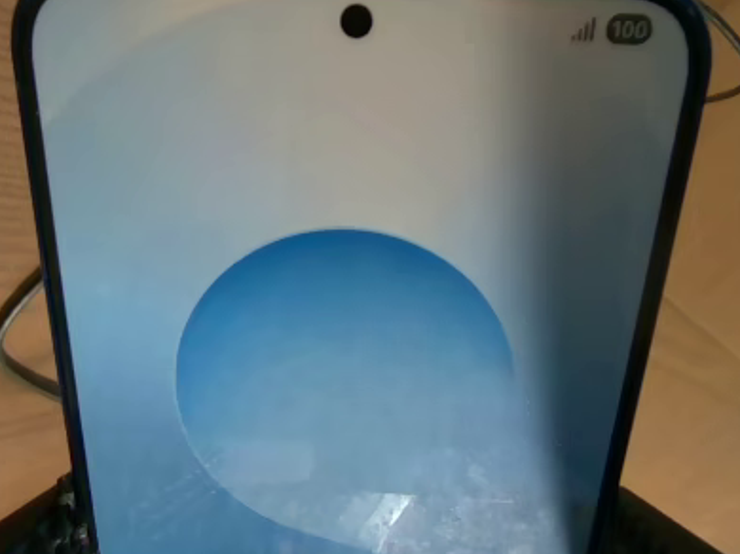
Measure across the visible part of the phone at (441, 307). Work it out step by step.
Physical size: about 7.2 cm
Edge pixels: (50, 302), (655, 311)
Size in pixels = sqrt((655 - 50)^2 + (311 - 302)^2) = 605 px
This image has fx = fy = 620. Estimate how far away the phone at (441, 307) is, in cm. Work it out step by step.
Depth = focal length * physical size / size in pixels = 620 * 7.2 / 605 = 7.4 cm
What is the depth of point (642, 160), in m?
0.07
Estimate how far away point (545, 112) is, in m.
0.07
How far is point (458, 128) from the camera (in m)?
0.07
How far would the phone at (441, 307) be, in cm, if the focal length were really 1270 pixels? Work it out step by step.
Depth = focal length * physical size / size in pixels = 1270 * 7.2 / 605 = 15.1 cm
